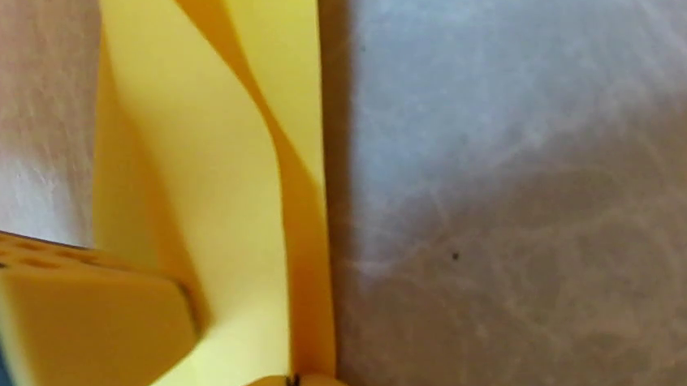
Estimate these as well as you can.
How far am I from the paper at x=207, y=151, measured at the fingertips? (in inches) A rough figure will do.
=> 2 inches
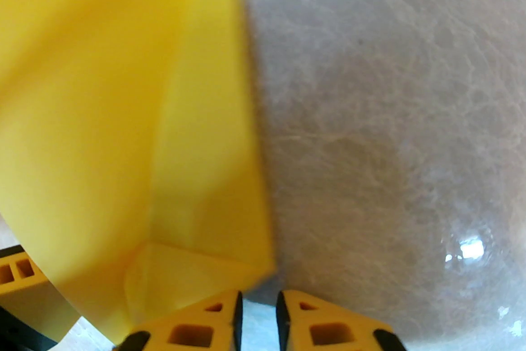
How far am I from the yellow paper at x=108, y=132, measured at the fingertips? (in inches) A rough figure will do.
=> 3 inches
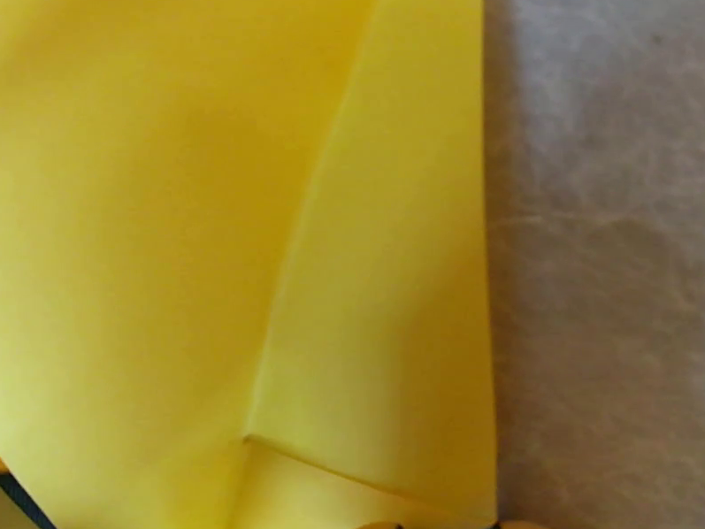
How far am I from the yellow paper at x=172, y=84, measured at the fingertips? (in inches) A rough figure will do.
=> 3 inches
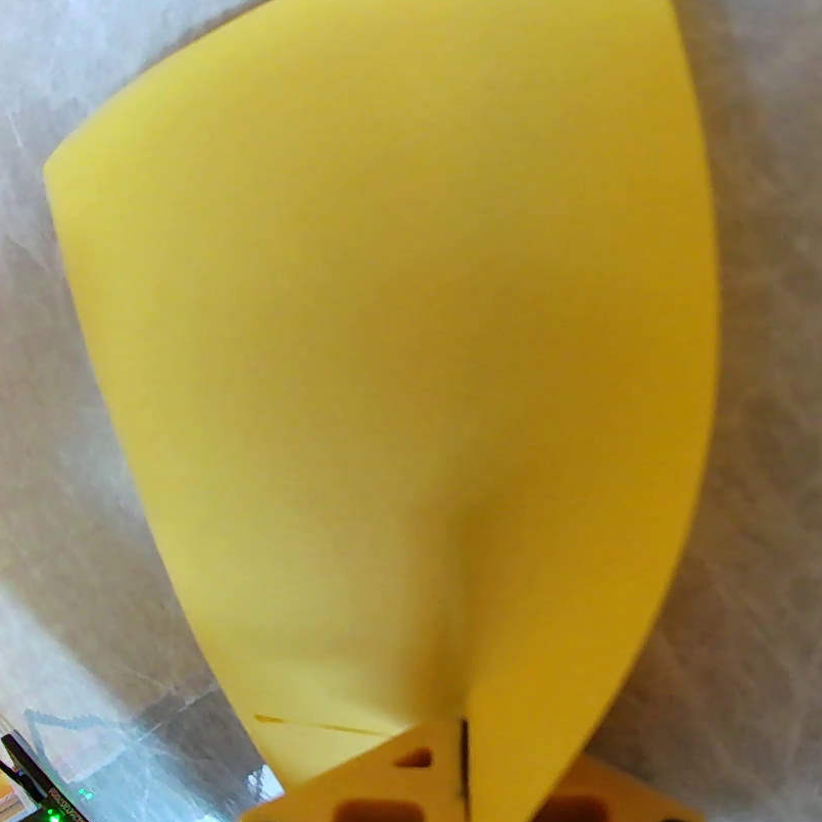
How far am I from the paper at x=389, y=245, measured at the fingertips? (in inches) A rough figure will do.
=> 3 inches
